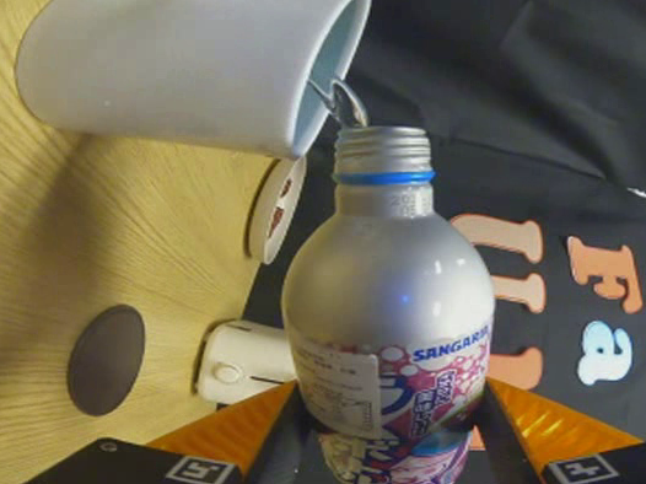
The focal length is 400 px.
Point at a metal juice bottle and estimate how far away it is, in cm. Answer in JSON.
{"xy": [391, 301], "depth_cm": 9.8}
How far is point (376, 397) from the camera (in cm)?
10.5
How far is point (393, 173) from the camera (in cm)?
10.3
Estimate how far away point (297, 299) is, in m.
0.108
